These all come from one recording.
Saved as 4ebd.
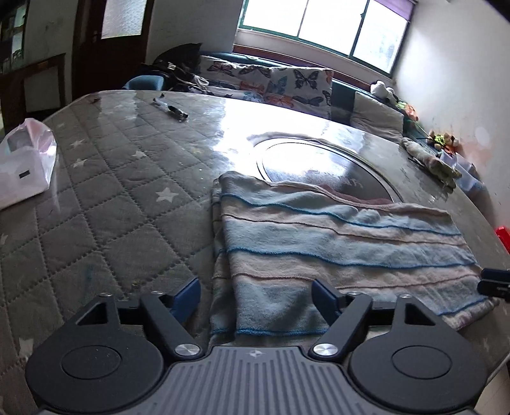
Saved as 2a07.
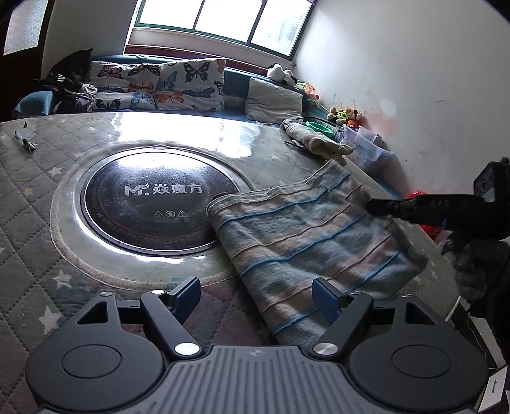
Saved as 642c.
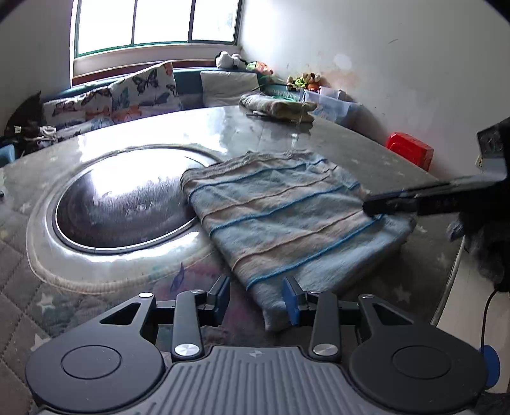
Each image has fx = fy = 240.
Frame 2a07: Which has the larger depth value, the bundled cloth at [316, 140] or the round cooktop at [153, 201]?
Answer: The bundled cloth.
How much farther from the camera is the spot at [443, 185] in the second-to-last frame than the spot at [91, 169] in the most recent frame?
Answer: 104.1 cm.
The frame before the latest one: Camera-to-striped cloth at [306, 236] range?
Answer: Around 27.1 cm.
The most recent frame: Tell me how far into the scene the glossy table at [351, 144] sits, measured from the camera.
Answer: Around 51.9 cm.
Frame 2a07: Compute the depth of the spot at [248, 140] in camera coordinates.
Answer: Around 54.8 cm.
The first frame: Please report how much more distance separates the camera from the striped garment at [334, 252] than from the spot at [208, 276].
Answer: Around 2.9 cm.
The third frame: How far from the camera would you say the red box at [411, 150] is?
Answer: Around 121.1 cm.
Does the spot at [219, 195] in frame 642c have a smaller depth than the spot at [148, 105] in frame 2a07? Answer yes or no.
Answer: Yes.
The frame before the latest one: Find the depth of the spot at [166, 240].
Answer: Around 25.0 cm.
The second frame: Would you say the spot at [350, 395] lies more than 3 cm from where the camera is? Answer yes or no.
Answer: Yes.
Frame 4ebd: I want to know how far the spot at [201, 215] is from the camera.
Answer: Around 22.4 cm.
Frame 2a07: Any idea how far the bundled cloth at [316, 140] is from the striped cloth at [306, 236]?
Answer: Around 41.1 cm.
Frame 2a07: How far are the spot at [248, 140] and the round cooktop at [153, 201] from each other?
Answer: Around 33.2 cm.
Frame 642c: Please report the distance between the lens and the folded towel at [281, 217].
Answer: Around 22.9 cm.
